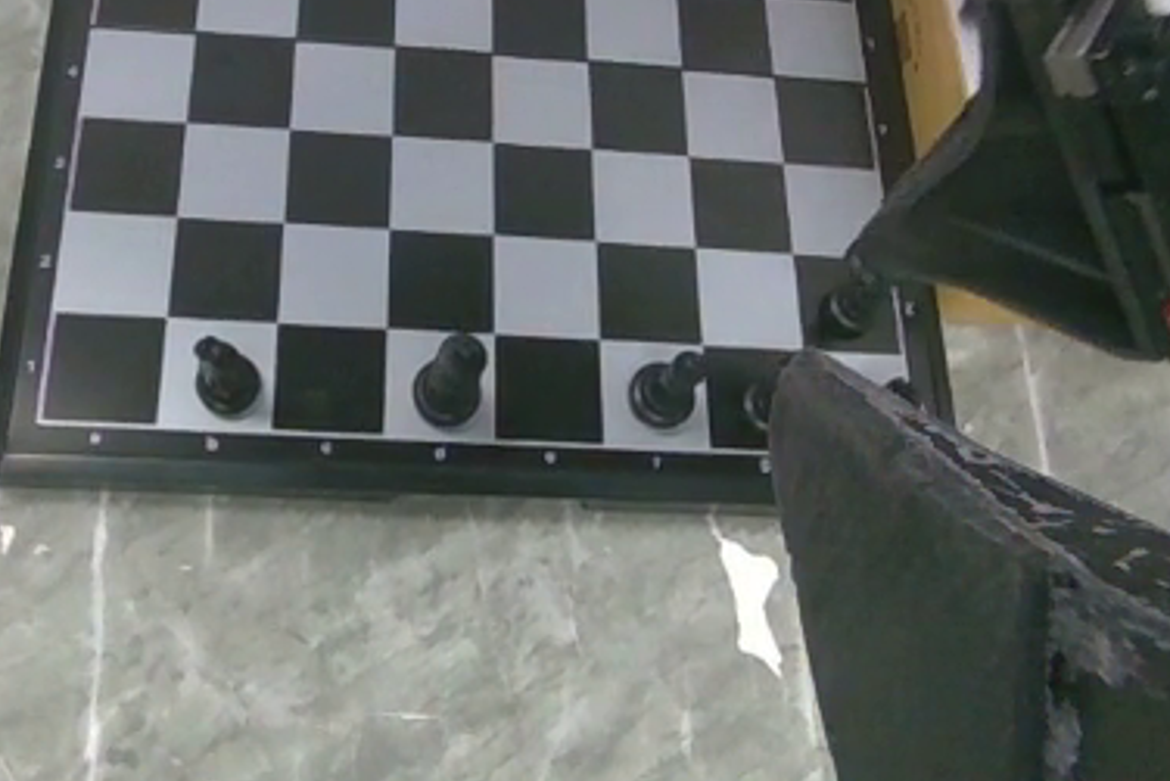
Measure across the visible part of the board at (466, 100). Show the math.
Physical span ≈ 27.8 cm
Opposite edges: (41, 86), (902, 115)
Span in pixels = √((902 − 41)² + (115 − 86)²) = 861 px
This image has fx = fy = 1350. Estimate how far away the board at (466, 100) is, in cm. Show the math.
Depth = focal length × physical span ÷ span in pixels = 1350 × 27.8 ÷ 861 = 43.6 cm
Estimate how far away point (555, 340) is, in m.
0.397
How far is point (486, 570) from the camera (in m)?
0.383
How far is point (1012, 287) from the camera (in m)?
0.305
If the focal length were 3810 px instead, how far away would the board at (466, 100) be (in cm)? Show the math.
Depth = focal length × physical span ÷ span in pixels = 3810 × 27.8 ÷ 861 = 123.0 cm
